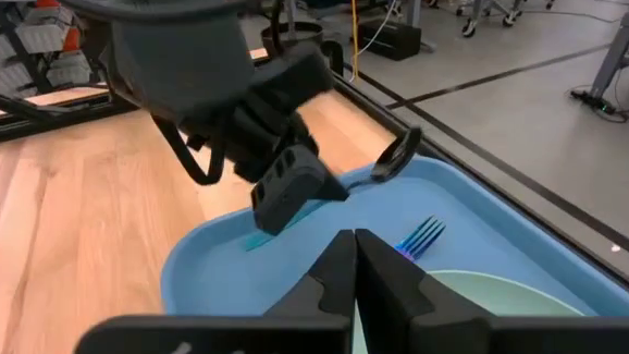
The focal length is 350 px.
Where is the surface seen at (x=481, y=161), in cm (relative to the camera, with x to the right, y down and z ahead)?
(90.6, -8.2, 188.9)

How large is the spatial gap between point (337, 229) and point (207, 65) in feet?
0.840

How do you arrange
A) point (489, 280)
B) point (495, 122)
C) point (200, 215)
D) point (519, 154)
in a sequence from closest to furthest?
1. point (489, 280)
2. point (200, 215)
3. point (519, 154)
4. point (495, 122)

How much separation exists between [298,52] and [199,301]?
24.1 centimetres

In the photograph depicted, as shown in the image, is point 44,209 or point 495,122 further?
point 495,122

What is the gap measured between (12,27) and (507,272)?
9.592 ft

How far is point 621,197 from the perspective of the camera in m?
1.601

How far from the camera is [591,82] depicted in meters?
2.548

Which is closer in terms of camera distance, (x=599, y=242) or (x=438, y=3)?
(x=599, y=242)

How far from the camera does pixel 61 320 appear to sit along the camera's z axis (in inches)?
12.72

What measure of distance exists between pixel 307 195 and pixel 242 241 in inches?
7.38

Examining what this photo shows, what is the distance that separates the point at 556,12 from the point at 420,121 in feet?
9.886

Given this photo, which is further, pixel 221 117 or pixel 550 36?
pixel 550 36

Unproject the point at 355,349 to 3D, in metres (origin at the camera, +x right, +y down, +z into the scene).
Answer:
(0.033, 0.138, 0.278)

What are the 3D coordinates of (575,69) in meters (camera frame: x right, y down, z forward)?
(2.058, -0.851, 2.735)

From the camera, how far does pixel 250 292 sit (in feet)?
1.098

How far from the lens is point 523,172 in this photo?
179.1cm

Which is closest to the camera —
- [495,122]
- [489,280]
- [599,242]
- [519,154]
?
[489,280]

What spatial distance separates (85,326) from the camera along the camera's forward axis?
318 mm

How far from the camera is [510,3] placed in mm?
3912

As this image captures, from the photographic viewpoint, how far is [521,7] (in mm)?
4018

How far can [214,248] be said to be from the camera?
0.378 m

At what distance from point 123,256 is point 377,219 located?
0.933 feet
